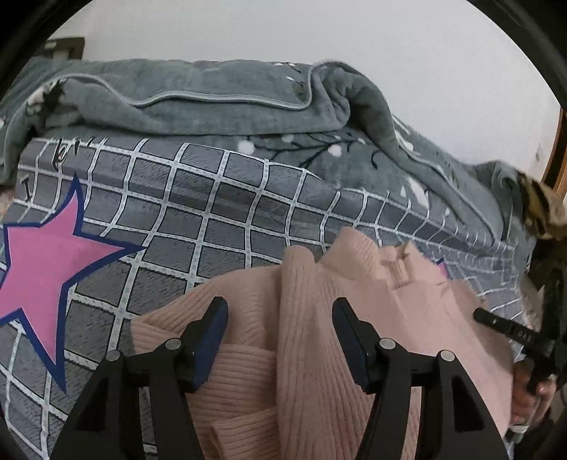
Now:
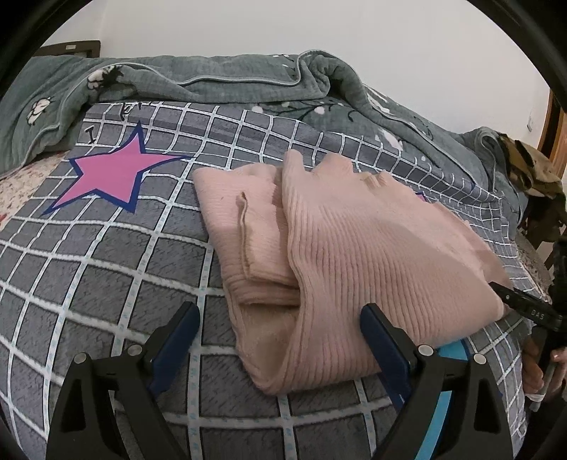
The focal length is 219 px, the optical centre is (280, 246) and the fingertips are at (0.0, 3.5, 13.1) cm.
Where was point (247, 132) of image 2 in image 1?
[228, 193]
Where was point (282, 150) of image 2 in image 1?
[278, 219]
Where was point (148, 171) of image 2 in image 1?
[74, 286]
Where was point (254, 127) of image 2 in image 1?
[238, 185]
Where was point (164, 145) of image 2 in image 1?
[108, 213]
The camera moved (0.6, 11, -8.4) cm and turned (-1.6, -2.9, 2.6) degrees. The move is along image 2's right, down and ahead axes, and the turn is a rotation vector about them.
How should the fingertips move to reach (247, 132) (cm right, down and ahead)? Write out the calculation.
In image 1: (228, 193)
Lens distortion: too large to triangulate
Depth: about 28.2 cm
Right of the camera: about -4.7 cm
Down from the camera: about -16.3 cm
From the fingertips = (right, down, depth) - fingertips = (-4.7, -16.3, 28.2) - (0.0, 3.5, 13.1) = (-4.7, -19.8, 15.1) cm
Is that point where the fingertips would close? no
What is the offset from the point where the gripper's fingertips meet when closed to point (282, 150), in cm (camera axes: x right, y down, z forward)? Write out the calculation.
In image 1: (278, 219)
Lens distortion: too large to triangulate
Depth: about 30.9 cm
Right of the camera: about 0.3 cm
Down from the camera: about -14.4 cm
From the fingertips = (right, down, depth) - fingertips = (0.3, -14.4, 30.9) - (0.0, 3.5, 13.1) = (0.3, -17.9, 17.8) cm
Is that point where the fingertips would close? no
